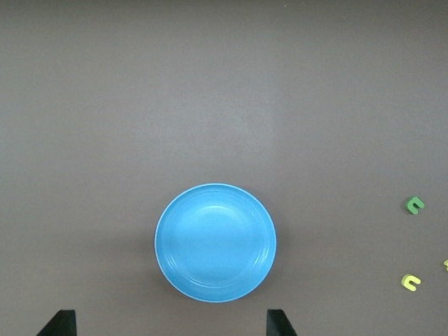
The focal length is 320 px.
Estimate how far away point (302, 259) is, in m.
0.547
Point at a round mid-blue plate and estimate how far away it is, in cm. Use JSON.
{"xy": [215, 236], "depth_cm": 54.0}
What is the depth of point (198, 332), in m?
0.563
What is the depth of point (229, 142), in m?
0.536
